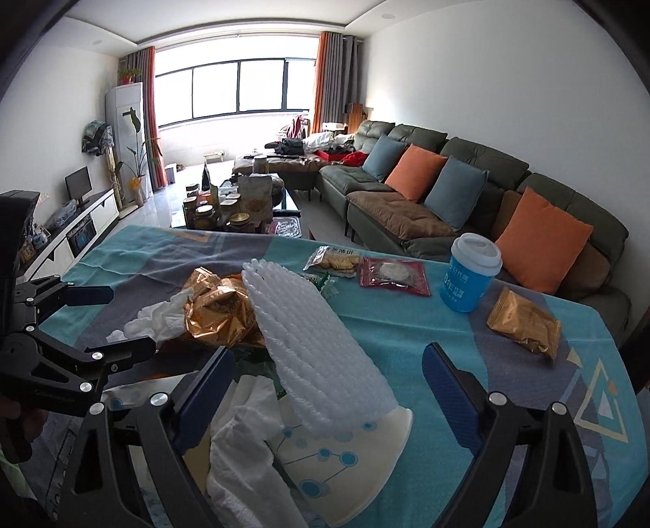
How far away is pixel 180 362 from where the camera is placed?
17.1cm

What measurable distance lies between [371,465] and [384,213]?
1.250 m

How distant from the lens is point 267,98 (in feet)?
12.189

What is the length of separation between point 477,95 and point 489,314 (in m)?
1.981

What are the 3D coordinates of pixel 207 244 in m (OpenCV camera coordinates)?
(-0.168, -0.051, 0.319)

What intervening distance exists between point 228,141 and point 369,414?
505.8cm

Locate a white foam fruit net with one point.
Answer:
[317,345]

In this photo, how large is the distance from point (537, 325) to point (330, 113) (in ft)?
12.370

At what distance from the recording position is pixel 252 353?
0.515ft

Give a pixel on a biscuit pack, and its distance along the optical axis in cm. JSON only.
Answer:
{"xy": [333, 260], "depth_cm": 28.7}

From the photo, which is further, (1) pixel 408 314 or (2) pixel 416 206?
(2) pixel 416 206

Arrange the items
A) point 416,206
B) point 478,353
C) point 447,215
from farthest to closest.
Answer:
point 416,206, point 447,215, point 478,353

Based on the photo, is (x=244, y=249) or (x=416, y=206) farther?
(x=416, y=206)

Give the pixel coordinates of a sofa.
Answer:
(406,215)

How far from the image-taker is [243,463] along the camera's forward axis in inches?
3.40

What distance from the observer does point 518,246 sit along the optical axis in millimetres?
848

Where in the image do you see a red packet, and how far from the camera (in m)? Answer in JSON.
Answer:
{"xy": [394, 276], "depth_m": 0.281}

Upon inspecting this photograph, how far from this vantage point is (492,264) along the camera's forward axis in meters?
0.207

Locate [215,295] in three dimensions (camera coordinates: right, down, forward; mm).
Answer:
(-78, 10, 161)

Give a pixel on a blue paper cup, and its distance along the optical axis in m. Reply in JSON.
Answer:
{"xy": [471, 276], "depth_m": 0.218}

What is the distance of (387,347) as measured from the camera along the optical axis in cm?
20.4

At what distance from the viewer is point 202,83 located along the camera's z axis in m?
3.092

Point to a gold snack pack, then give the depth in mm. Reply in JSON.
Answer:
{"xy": [524, 321], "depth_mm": 216}
